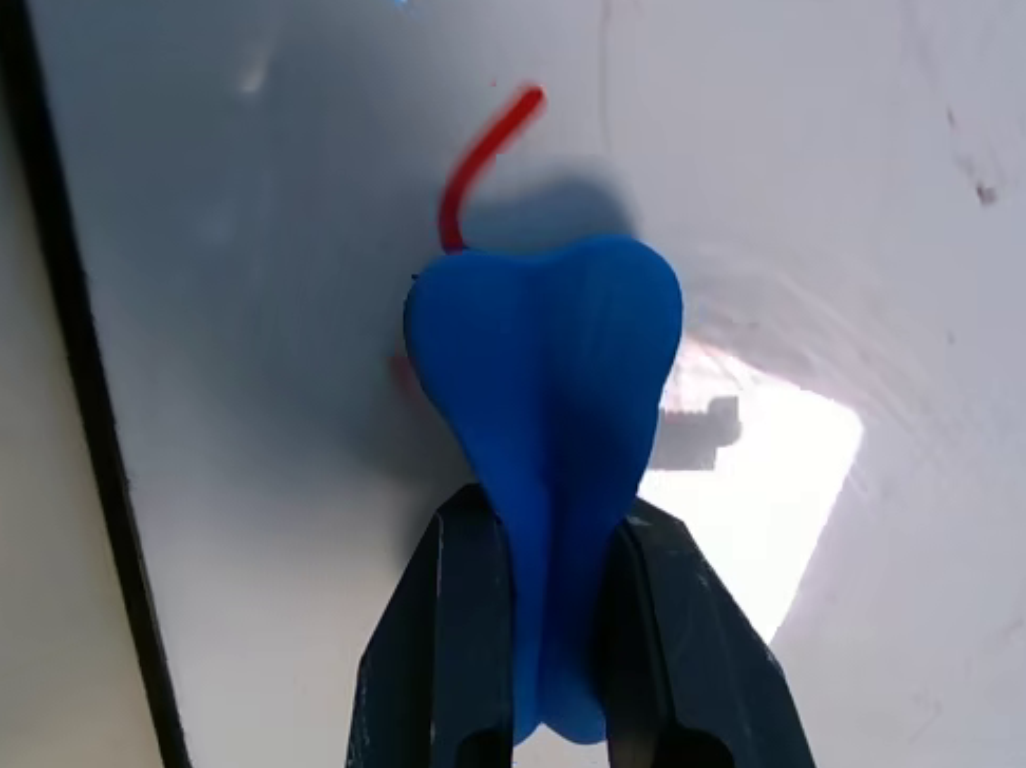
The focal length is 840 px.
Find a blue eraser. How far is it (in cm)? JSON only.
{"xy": [541, 353], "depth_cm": 10.3}
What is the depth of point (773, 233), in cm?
11.8
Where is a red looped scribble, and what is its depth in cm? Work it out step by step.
Pixel: (526, 104)
Edges: (441, 242), (524, 88)
Apparent size = √((524 - 441)² + (242 - 88)²) = 175 px
True size ≈ 2.3 cm
Depth = focal length · true size / apparent size = 840 · 2.3 / 175 = 11.0 cm
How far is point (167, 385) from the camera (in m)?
0.124
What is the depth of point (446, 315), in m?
0.101
